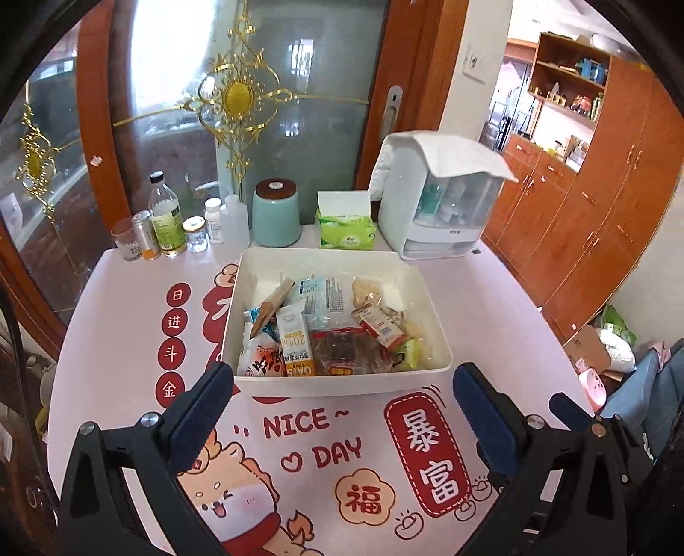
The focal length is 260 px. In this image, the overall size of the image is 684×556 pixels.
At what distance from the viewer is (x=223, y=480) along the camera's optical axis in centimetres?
26.0

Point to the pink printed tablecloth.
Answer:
(120, 342)

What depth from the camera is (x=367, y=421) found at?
1.166 feet

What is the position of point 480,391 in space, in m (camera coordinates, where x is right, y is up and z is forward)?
(0.053, -0.039, 0.084)

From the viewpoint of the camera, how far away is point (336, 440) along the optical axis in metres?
0.330

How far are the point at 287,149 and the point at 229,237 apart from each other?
24.4cm

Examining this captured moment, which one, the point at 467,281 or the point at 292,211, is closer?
the point at 292,211

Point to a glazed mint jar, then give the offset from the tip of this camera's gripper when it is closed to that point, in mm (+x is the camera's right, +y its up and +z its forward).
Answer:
[277,212], offset (-131, 197, 391)

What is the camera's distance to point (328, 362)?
35.5 cm

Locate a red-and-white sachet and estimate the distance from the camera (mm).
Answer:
(378, 327), 382 mm

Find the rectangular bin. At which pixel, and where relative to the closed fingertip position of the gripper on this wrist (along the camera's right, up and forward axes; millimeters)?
(342, 383), offset (3, -85, 194)

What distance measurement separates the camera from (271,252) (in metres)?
0.456

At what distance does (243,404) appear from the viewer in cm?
34.4

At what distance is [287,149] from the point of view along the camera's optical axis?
543 millimetres

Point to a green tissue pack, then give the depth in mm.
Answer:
(345, 231), 577 mm

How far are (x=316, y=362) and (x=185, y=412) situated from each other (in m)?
0.290

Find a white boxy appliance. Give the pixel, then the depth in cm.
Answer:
[436, 201], 51.8 cm

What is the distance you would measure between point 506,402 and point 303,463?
1.044 feet

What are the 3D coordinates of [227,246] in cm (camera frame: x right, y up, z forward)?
(-26.1, 10.0, 56.4)

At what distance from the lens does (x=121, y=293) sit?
432 millimetres

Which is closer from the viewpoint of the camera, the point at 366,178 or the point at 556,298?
the point at 366,178

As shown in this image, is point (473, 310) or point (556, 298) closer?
point (473, 310)

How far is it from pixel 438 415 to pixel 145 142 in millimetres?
796
